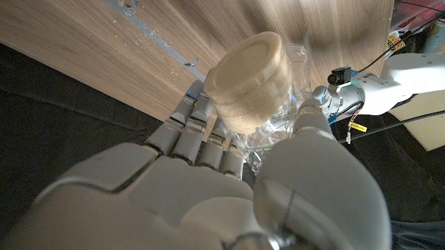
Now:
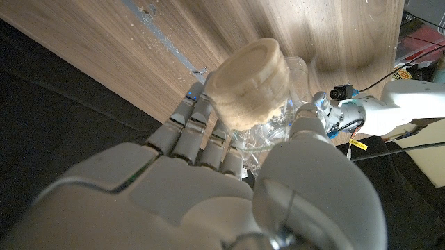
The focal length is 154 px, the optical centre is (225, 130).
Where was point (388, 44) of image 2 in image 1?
[382, 16]
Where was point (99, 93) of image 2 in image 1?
[89, 96]
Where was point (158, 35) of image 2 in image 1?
[143, 29]
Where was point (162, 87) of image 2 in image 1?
[154, 83]
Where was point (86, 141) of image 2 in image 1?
[84, 147]
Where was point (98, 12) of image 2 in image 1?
[75, 10]
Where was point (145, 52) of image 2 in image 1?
[132, 48]
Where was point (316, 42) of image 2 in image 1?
[308, 20]
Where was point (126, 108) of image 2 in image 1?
[120, 108]
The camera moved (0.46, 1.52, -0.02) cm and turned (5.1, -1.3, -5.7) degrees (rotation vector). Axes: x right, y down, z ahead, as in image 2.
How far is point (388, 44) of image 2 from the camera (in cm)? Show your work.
Match in image 1: (382, 16)
Lens distortion: small, but non-square pixels can throw off triangulation
Depth by eye ≈ 38.0 cm
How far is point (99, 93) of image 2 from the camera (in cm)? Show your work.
Match in image 1: (89, 96)
Lens distortion: small
With the camera's turn undone = (89, 96) rotated by (-5.1, 1.3, 5.7) degrees = (101, 98)
Shift in y = 98 − 93 = 5 px, too small to triangulate
Depth by eye ≈ 47.7 cm
